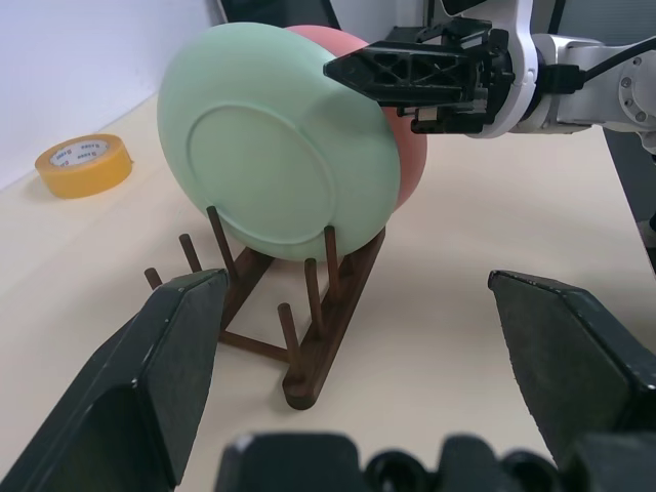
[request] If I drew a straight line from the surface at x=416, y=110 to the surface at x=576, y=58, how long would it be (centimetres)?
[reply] approx 9.9cm
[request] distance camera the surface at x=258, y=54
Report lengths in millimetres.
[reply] Roughly 221mm.
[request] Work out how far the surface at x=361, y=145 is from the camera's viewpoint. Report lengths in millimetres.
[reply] Estimated at 234mm.
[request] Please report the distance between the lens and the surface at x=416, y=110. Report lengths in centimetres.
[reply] Around 23.1cm.
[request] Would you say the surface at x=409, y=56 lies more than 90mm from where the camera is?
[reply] yes
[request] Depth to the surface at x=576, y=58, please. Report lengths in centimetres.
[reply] Somewhere near 23.4cm.
